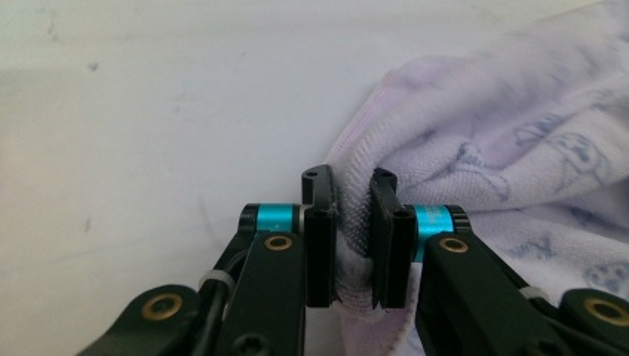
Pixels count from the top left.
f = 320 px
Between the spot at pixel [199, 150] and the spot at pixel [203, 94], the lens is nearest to the spot at pixel [199, 150].
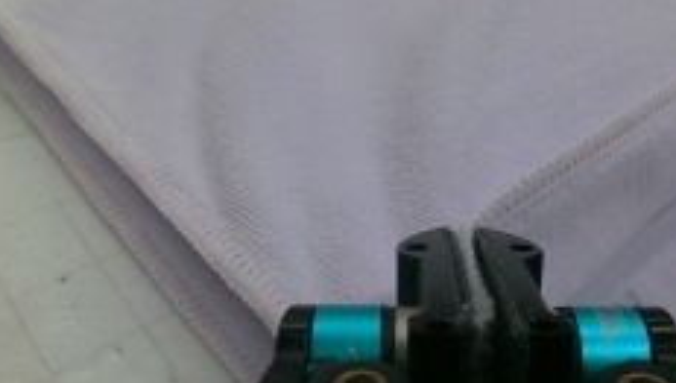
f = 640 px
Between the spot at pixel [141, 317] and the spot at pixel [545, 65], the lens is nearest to the spot at pixel [141, 317].
